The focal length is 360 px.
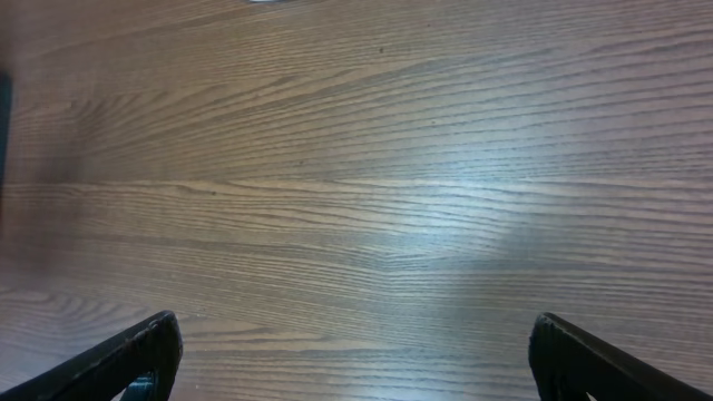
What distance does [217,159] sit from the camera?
43.8 cm

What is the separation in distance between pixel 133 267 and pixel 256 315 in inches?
7.77

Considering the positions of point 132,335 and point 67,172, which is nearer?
point 132,335

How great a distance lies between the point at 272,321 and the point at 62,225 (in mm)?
369

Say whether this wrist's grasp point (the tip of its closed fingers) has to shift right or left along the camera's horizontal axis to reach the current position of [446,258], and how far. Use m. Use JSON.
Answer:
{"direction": "right", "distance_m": 0.088}

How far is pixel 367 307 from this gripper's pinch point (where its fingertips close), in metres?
0.280

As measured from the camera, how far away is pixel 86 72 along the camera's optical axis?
20.78 inches

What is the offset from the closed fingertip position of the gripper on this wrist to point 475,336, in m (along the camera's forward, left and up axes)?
(0.234, -0.112, -0.091)

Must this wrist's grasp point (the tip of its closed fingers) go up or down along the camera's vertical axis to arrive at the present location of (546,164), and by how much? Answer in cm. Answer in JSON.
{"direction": "up", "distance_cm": 6.6}

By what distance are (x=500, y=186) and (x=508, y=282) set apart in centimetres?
8.7

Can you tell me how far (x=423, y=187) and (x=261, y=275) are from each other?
0.205 meters

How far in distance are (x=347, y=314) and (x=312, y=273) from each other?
0.056 meters

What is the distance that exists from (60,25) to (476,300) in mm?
709

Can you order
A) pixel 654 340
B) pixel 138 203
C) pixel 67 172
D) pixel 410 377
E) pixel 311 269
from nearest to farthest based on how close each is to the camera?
pixel 654 340 → pixel 410 377 → pixel 311 269 → pixel 138 203 → pixel 67 172

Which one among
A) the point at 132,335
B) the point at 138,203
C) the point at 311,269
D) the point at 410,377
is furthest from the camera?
the point at 138,203

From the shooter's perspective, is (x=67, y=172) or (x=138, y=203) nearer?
(x=138, y=203)

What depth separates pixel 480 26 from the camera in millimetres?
347

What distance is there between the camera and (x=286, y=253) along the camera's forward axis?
0.398 m

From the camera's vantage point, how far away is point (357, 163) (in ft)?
1.241

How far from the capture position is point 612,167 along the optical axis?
0.303m

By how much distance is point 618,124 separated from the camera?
0.304 metres

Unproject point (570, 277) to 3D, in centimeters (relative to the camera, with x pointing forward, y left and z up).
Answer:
(30.7, -18.6, -6.8)

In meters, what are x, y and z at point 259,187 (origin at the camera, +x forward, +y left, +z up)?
(0.416, 0.108, 0.013)

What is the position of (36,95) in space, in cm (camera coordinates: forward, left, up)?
(56.2, 49.8, 16.3)

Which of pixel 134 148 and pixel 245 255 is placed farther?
pixel 134 148

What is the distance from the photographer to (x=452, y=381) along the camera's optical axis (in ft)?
1.089

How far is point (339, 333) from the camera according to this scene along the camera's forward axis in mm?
372
